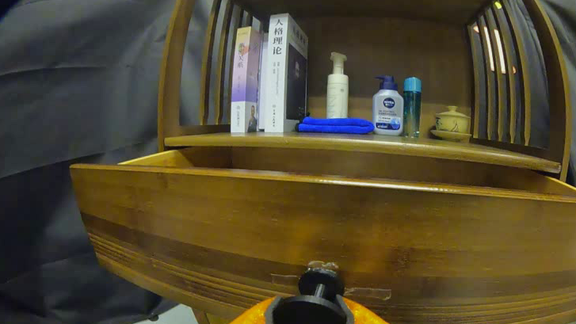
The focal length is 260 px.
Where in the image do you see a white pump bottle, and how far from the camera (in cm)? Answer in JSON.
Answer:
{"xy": [337, 87], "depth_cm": 50.3}

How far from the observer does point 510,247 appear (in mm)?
102

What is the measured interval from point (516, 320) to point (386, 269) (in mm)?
128

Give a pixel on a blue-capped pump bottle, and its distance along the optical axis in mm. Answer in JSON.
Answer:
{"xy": [387, 105], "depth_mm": 471}

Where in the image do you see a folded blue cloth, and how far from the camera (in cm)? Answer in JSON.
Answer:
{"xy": [334, 126], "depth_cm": 45.8}

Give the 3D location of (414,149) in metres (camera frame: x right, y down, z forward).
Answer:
(0.134, -0.019, 0.254)

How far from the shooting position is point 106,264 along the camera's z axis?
0.717 ft

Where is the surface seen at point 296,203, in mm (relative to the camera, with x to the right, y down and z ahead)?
(5, 26, 142)

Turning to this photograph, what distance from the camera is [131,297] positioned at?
2.615ft

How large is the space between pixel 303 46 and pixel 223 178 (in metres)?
0.488

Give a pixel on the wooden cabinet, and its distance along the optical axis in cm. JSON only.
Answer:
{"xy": [174, 62], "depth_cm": 35.7}

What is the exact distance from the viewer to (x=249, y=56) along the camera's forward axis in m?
0.443

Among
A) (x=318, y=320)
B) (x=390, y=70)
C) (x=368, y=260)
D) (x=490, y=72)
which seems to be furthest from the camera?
(x=390, y=70)

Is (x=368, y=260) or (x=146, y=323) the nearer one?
(x=368, y=260)

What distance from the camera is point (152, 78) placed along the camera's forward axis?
0.854 meters

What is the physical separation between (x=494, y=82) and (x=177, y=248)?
575mm

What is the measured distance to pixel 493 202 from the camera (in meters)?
0.104

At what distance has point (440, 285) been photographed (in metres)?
0.120

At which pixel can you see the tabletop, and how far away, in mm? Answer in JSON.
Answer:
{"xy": [515, 155], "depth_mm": 227}

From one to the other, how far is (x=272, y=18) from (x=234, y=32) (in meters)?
0.114

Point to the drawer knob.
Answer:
[313,307]

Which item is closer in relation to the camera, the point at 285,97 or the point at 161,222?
the point at 161,222

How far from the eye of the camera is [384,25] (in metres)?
0.546
